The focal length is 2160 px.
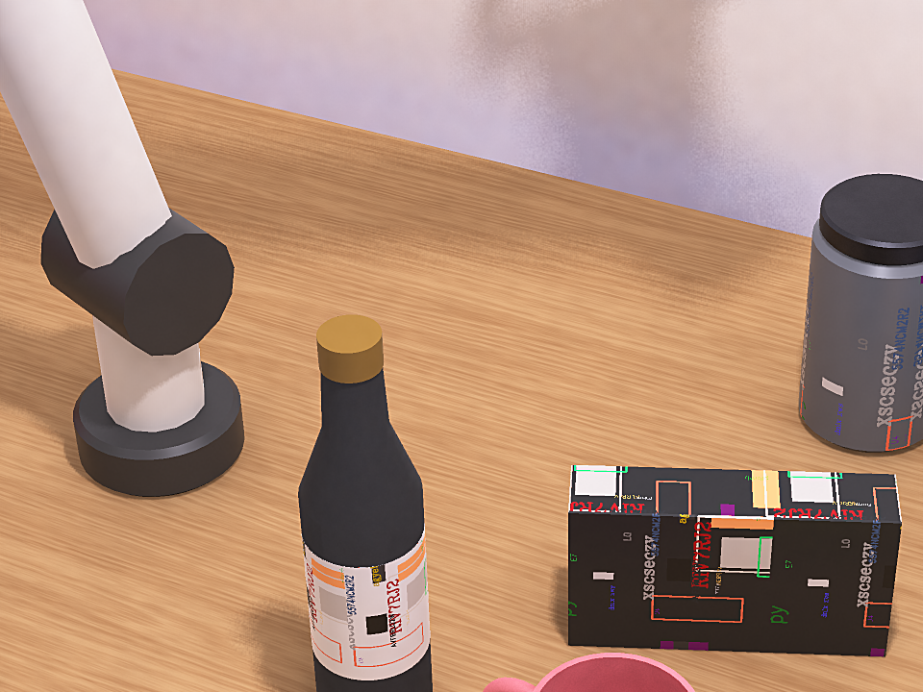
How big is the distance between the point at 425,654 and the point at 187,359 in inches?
9.73

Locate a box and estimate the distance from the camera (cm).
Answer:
(732, 559), 110.0 cm

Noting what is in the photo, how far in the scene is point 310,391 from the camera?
133.1cm

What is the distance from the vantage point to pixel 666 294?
1.404m

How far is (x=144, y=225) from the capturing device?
3.818ft

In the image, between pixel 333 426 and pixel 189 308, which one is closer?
pixel 333 426

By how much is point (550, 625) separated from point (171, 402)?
256mm

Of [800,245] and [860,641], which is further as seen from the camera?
[800,245]

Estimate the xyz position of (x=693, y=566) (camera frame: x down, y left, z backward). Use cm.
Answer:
(11.3, -11.9, -110.5)

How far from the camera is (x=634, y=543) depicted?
1.099 metres

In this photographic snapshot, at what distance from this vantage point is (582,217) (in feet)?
4.857

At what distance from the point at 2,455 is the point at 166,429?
11.3cm

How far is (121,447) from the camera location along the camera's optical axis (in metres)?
1.236

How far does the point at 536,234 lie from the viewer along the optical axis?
4.808ft

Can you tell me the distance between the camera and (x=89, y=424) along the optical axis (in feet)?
4.114

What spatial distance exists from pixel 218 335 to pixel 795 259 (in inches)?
15.08

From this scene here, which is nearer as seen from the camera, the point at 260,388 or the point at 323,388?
the point at 323,388

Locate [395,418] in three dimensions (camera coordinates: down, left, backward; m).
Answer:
(0.044, 0.040, -1.307)
